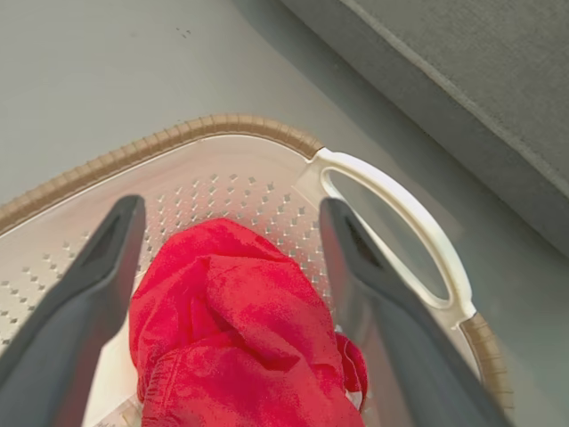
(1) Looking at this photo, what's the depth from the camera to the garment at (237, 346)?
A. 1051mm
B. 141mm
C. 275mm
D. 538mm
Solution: C
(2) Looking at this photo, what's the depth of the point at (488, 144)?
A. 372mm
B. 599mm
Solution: A
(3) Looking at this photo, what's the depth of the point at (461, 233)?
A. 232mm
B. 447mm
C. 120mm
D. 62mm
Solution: B
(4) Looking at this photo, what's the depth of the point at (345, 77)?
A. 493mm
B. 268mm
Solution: A
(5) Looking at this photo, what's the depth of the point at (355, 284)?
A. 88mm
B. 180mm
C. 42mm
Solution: A
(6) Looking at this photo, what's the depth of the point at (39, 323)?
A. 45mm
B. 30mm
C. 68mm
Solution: C
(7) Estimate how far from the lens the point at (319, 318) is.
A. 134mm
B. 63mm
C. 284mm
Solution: C
